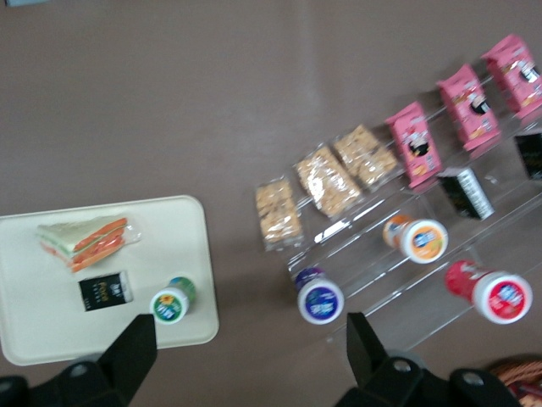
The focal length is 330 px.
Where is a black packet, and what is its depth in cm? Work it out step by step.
Pixel: (105, 291)
Endpoints: (82, 296), (126, 287)
Apparent size = √((126 − 82)² + (296 − 287)²) = 45 px
Actual size ≈ 7.4 cm
Depth = focal length × actual size ÷ apparent size = 330 × 7.4 ÷ 45 = 54.3 cm
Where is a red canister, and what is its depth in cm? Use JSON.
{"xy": [491, 292], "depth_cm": 35.7}
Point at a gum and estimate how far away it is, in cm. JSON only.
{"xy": [171, 303], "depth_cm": 48.7}
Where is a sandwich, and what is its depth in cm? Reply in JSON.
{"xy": [84, 239], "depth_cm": 48.8}
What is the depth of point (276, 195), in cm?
54.3
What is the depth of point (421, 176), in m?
0.516
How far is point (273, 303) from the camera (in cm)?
58.8
